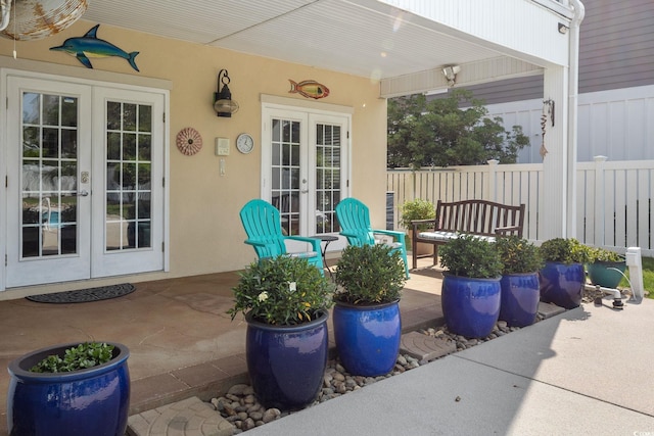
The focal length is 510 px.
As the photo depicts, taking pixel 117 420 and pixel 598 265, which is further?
pixel 598 265

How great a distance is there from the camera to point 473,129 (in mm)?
10023

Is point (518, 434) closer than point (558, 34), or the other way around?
point (518, 434)

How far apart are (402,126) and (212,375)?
8745 millimetres

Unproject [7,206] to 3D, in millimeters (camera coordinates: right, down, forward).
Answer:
(-2707, -95, 4293)

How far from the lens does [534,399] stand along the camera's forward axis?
8.63 ft

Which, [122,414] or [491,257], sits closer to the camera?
[122,414]

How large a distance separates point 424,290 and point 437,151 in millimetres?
5564

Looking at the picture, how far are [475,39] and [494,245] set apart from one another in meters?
1.84

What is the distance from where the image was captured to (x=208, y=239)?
559 centimetres

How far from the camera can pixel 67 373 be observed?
70.6 inches

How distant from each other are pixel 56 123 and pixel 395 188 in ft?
21.4

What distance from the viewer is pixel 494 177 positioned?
8219 millimetres

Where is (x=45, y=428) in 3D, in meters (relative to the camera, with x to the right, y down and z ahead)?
(-0.98, 0.74, 1.77)

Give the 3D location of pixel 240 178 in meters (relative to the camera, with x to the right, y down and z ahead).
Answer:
(-0.99, -0.46, 5.80)

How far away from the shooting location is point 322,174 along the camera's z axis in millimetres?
6602

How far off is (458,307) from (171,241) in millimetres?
3086

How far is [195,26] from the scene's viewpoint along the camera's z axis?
478cm

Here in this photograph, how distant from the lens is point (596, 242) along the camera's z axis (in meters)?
7.51

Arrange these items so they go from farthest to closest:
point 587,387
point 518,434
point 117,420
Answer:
1. point 587,387
2. point 518,434
3. point 117,420

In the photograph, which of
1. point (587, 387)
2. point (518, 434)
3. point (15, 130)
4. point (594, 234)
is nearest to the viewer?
point (518, 434)

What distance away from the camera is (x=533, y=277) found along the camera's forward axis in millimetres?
3912

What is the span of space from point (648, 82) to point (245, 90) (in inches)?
312
